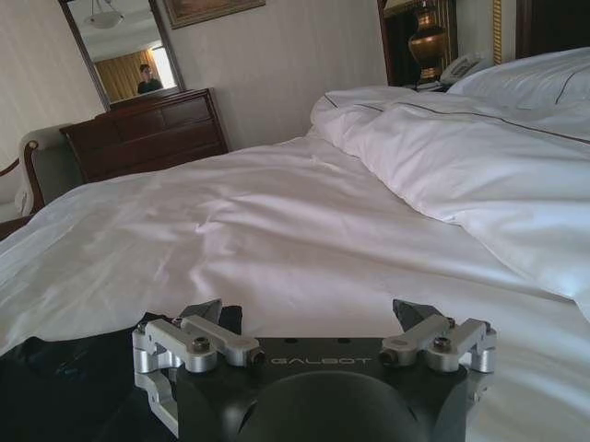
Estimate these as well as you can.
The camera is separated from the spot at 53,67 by 2.9 metres.
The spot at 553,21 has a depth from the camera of 1.4 metres.
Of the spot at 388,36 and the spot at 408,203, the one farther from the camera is the spot at 388,36.
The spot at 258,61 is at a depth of 3.1 metres.
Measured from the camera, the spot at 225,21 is 3.0 metres away.
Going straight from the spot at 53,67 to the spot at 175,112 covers 1.2 metres.
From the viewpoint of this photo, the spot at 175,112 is 2.7 metres away.
